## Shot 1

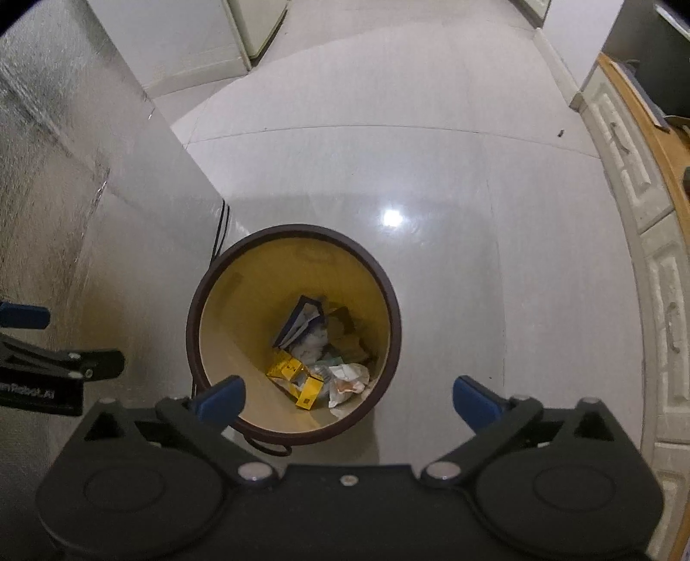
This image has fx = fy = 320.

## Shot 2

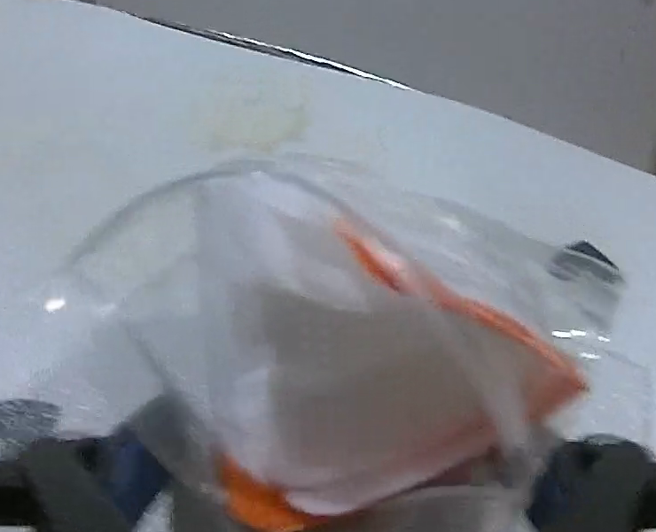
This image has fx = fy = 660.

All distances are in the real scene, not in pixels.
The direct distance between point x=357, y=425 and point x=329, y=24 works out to 37 inches.
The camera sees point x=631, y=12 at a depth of 27 inches.
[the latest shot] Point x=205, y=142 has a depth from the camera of 11 inches.
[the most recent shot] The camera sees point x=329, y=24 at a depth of 37 inches.
